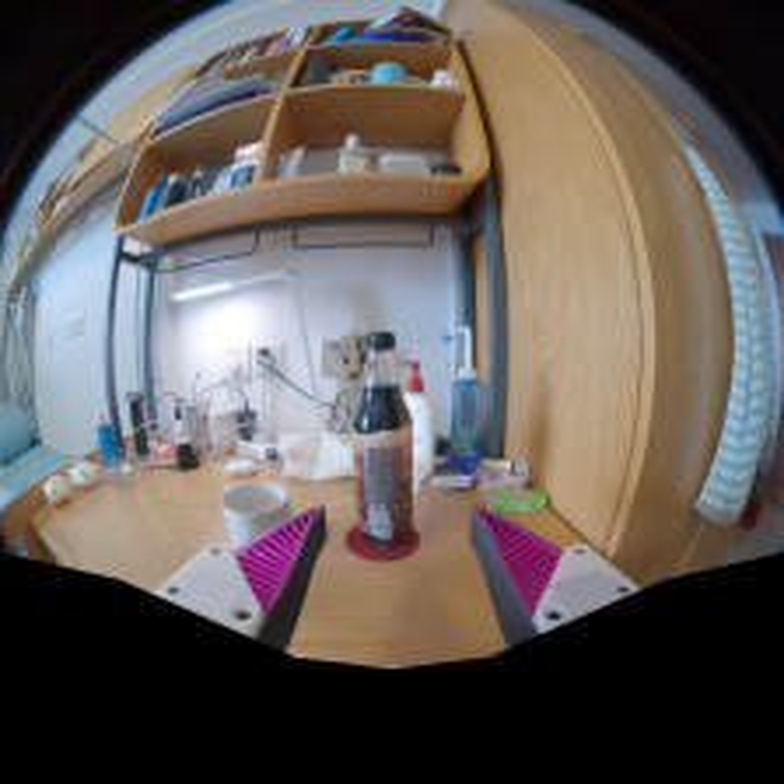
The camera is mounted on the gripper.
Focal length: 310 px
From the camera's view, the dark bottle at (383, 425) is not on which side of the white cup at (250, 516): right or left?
left

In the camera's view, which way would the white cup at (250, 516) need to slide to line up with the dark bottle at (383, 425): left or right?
right

